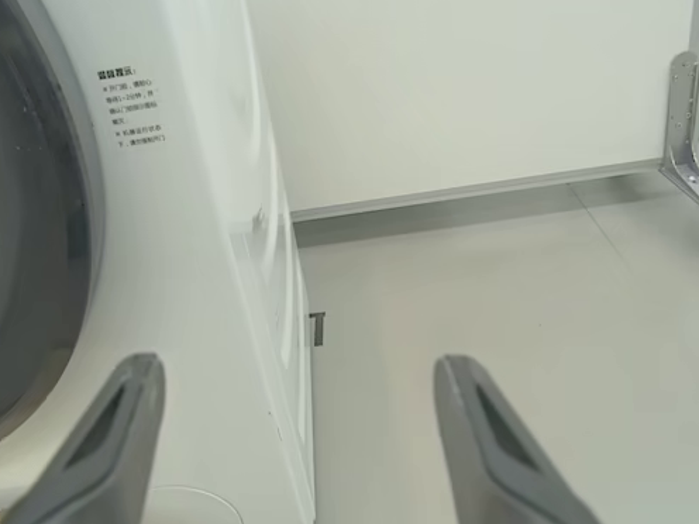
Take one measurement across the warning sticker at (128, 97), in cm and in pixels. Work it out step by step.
Physical size: about 4.0 cm
Opposite edges: (125, 67), (135, 145)
Size in the image = sqrt((135 - 125)^2 + (145 - 67)^2) = 79 px
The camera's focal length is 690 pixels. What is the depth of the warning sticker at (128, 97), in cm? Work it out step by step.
Depth = focal length * physical size / size in the image = 690 * 4.0 / 79 = 34.9 cm
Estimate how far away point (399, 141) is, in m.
0.977
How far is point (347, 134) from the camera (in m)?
0.974
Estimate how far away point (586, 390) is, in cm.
72.5
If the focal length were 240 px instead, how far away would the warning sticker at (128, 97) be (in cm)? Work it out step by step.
Depth = focal length * physical size / size in the image = 240 * 4.0 / 79 = 12.2 cm
